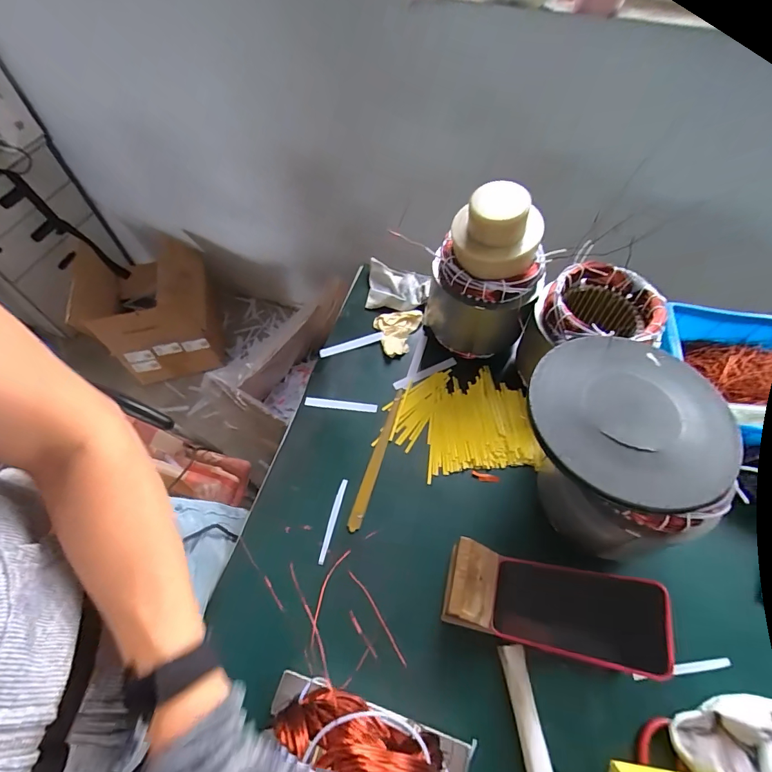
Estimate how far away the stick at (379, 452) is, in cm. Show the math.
Edges: (399, 390), (351, 532)
Real size ≈ 21.4 cm
Size in pixels = sqrt((399 - 351)^2 + (532 - 390)^2) = 150 px
Focal length ≈ 410 px
Distance = focal length * real size / size in pixels = 410 * 21.4 / 150 = 58.5 cm
